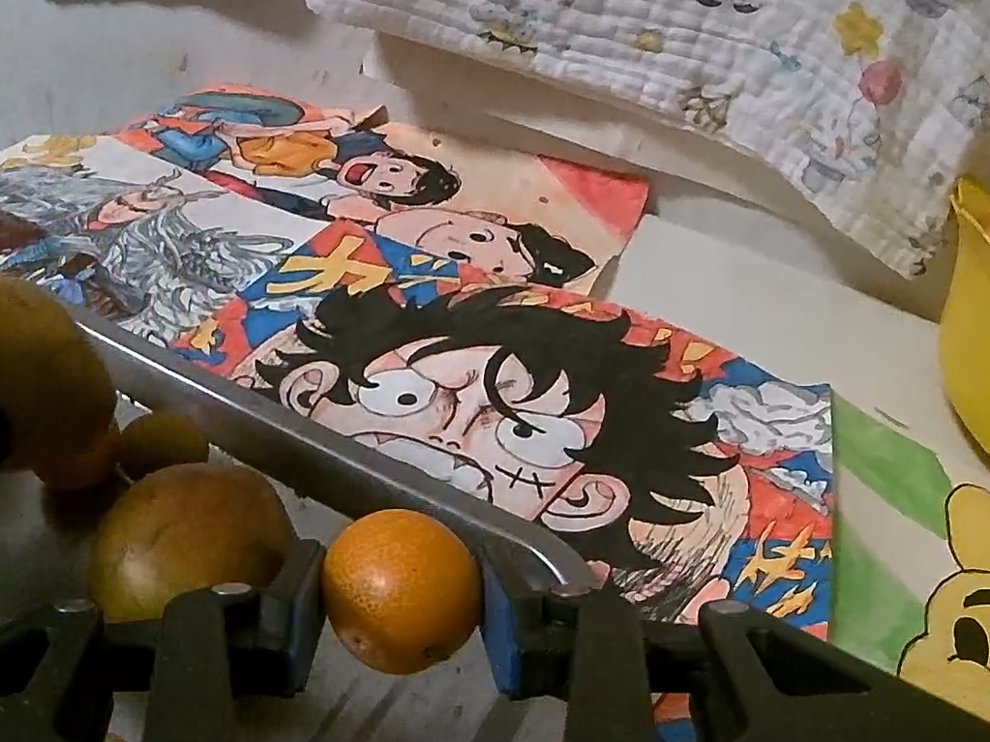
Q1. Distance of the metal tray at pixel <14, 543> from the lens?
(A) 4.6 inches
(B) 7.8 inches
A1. B

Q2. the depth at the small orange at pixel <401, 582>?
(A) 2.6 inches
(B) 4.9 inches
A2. B

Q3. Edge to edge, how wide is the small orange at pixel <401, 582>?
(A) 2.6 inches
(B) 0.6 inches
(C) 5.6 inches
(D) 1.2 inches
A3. D

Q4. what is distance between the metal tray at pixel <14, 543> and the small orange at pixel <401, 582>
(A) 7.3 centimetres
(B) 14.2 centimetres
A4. B

